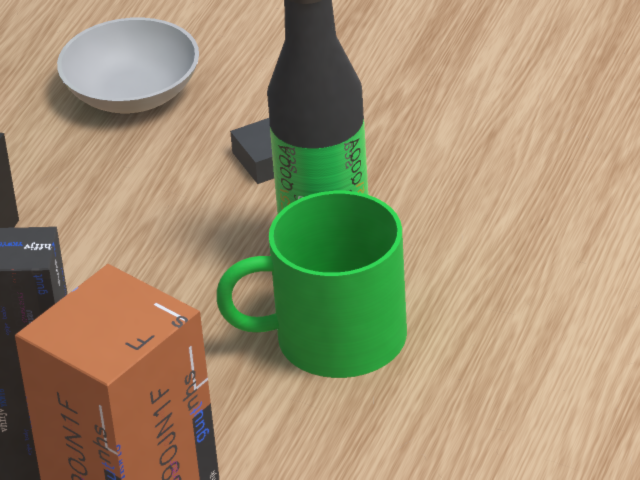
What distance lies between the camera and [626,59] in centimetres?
182.4

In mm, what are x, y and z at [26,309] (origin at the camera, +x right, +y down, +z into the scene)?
(-166, 39, 1426)

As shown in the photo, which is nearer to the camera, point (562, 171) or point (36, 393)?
point (36, 393)

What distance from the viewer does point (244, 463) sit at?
1.53 m

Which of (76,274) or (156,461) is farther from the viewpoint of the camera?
(76,274)

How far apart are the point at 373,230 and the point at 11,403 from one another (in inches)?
10.54

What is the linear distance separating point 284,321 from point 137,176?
0.738 feet

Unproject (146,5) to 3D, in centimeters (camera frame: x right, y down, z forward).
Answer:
(-13.2, -17.8, 191.2)

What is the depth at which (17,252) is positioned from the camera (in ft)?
4.65

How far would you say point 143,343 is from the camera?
1.33m

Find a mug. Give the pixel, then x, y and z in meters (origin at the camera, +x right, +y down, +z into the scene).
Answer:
(330, 305), at (0.006, 0.040, 1.543)

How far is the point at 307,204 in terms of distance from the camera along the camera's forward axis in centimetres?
158.8

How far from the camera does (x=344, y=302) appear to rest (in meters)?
1.54

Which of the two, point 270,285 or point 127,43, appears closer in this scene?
point 270,285

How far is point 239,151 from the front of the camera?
5.739ft

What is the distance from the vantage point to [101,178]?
1.75m

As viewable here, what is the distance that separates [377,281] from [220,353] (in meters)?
0.13

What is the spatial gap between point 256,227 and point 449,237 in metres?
0.13
